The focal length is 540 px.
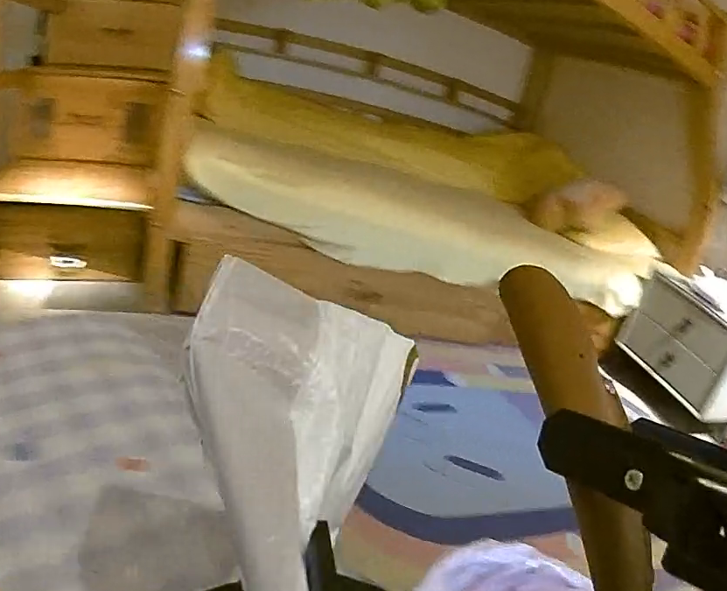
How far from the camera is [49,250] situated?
1.22 meters

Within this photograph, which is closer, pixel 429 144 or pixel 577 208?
pixel 577 208

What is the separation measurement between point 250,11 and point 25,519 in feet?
8.37

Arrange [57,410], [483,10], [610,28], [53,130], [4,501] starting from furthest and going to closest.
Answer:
[483,10] → [610,28] → [53,130] → [57,410] → [4,501]

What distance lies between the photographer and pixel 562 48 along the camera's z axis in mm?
2589

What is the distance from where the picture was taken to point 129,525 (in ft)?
0.67

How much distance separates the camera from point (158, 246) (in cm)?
118.3

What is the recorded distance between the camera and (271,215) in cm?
120.8

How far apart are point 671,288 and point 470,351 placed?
0.75m

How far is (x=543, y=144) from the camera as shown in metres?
2.68

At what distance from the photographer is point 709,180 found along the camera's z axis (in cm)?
181.1

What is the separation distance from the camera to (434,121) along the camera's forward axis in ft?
9.10

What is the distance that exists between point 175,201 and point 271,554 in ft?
3.84

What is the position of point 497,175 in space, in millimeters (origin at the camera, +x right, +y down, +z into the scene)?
(645, -593, 2514)

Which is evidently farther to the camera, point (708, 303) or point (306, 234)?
point (708, 303)

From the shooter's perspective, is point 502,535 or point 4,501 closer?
point 4,501

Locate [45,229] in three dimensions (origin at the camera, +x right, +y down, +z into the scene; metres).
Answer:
(-0.783, -0.204, 1.195)

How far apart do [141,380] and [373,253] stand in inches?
41.55

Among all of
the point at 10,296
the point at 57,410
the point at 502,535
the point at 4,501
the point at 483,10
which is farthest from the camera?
the point at 483,10

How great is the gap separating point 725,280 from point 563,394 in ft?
6.48

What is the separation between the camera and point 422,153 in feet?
7.67

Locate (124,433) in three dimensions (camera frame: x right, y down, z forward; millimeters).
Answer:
(-126, 70, 258)

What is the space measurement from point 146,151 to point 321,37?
138.0 cm
